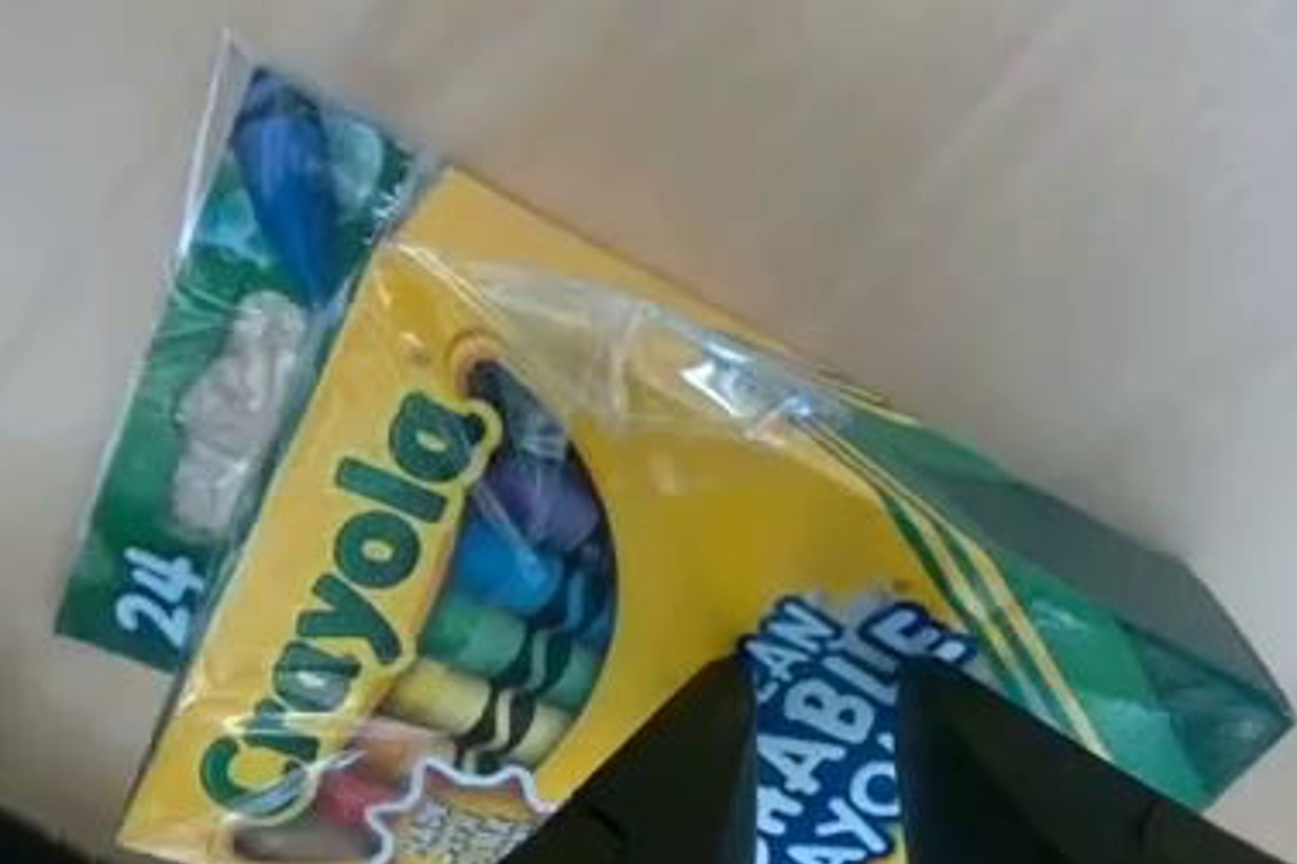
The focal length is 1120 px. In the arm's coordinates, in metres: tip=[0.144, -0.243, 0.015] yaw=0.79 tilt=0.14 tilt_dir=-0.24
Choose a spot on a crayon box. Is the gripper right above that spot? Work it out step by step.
Crayon box: pixel (531, 635)
Spot straight below the gripper: (814, 715)
Error right in the image: about -0.027 m
Error up in the image: about 0.007 m
Image right, in the arm's axes = (cos(yaw), sin(yaw)) = (cos(0.79), sin(0.79)) = (0.704, 0.710)
Image up, in the arm's axes = (-sin(yaw), cos(yaw)) = (-0.710, 0.704)
Move = error right * image right + error up * image up = -0.027 * (0.704, 0.710) + 0.007 * (-0.710, 0.704) = (-0.024, -0.014) m
New position = tip + move = (0.144, -0.243) + (-0.024, -0.014) = (0.120, -0.257) m
Distance to move = sqrt((-0.024)^2 + (-0.014)^2) = 0.028 m
Lined up (within 0.02 m)? 0.028 >= 0.02, so no
